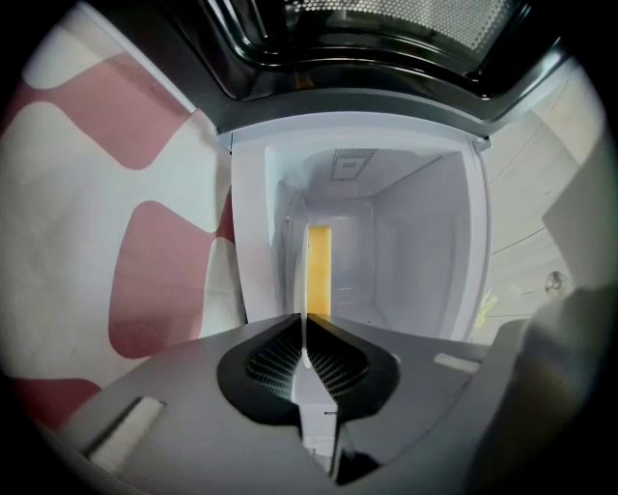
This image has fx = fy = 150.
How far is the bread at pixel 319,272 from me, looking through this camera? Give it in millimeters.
128
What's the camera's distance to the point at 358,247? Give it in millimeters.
352
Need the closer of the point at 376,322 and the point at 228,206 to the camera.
point at 228,206
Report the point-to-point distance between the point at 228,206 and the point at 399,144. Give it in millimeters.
164
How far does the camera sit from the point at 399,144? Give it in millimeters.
97
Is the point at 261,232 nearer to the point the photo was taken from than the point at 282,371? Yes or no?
no
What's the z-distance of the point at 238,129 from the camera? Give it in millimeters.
87
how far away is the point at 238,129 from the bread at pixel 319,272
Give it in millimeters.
135
